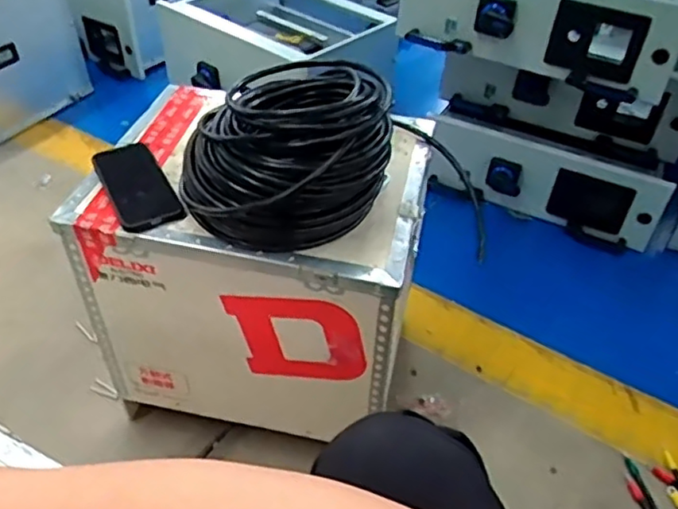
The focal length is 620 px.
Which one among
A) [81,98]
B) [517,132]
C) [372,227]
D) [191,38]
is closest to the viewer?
[372,227]

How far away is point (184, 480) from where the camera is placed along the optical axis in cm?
26.5

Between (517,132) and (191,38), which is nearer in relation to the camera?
(517,132)

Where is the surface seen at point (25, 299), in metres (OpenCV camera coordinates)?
(-0.645, 0.092, 1.280)

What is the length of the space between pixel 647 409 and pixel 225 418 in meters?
0.758

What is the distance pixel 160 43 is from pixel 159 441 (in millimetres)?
1276

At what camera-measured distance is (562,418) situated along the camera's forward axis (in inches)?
45.07

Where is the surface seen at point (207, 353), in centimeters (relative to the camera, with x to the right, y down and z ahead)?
(-19.1, 14.4, 90.6)

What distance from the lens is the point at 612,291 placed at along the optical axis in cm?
144.5

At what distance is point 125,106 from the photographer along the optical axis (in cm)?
191.0

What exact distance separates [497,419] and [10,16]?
1596 millimetres

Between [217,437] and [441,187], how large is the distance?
819 mm

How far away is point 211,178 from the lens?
0.737 metres

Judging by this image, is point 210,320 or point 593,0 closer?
point 210,320

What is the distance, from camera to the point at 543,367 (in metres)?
1.208

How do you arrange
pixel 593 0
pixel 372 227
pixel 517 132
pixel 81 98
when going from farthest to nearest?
1. pixel 81 98
2. pixel 517 132
3. pixel 593 0
4. pixel 372 227

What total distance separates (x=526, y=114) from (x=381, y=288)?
37.25 inches

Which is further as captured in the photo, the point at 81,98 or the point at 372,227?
the point at 81,98

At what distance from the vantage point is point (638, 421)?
1128 mm

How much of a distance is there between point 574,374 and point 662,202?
44.9 centimetres

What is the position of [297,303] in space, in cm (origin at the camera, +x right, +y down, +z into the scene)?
(-5.2, 6.2, 78.7)

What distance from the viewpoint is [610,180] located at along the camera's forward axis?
1.397 meters

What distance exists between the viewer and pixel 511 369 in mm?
1202
